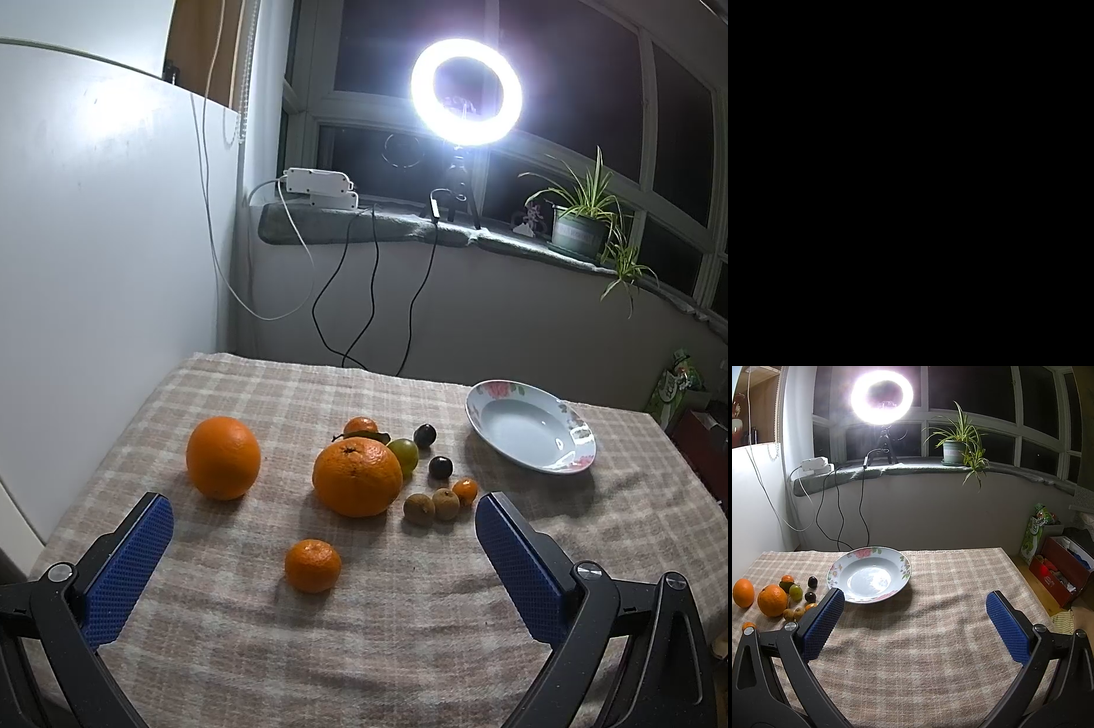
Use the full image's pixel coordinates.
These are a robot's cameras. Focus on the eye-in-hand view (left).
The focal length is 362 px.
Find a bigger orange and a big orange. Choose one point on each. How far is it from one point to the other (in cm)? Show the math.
Bigger orange: at (358, 479), depth ≈ 27.6 cm
Big orange: at (222, 457), depth ≈ 27.8 cm
Offset in the image plane ≈ 10.8 cm
Depth offset = 27.8 − 27.6 = 0.2 cm
Total distance = √(offset in the image plane² + depth offset²) = √(10.8² + 0.2²) = 10.8 cm
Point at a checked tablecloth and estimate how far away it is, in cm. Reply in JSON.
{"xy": [391, 658], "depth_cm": 19.0}
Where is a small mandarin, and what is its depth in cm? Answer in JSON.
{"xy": [312, 565], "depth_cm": 22.4}
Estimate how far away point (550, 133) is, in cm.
102.5
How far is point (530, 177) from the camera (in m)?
1.139
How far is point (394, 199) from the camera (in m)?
1.339
